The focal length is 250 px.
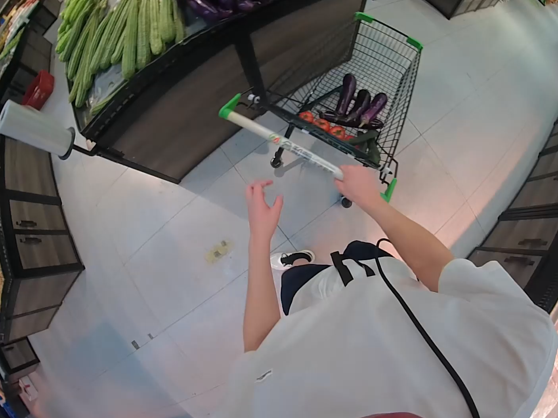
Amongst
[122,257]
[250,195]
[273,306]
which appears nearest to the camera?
[273,306]

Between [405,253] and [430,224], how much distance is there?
121.4 centimetres

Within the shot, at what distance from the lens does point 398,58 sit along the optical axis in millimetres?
925

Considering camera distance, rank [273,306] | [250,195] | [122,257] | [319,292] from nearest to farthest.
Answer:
[273,306], [319,292], [250,195], [122,257]

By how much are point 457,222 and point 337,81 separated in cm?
123.0

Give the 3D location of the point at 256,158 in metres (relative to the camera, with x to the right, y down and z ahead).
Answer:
(-0.143, -0.317, 1.514)

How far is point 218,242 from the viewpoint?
5.052 ft

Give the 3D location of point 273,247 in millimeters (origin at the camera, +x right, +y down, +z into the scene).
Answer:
(-33, 231, 1448)

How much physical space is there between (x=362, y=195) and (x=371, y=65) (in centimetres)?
91.1

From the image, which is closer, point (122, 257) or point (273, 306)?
point (273, 306)

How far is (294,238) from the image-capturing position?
1473 millimetres

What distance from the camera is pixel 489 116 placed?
129.9 cm

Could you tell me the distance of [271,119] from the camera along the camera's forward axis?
1.469 meters

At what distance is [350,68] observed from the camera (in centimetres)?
107.8

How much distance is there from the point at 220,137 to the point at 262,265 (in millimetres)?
1179

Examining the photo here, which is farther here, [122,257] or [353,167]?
[122,257]

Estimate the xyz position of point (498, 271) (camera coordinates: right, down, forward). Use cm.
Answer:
(31.2, 9.1, 23.6)

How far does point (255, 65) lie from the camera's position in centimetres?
104.1

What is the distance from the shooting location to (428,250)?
0.391 m

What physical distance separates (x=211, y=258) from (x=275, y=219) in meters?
1.133

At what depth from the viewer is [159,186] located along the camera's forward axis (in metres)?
1.549

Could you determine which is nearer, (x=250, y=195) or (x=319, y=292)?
(x=319, y=292)

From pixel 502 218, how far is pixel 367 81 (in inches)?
56.74
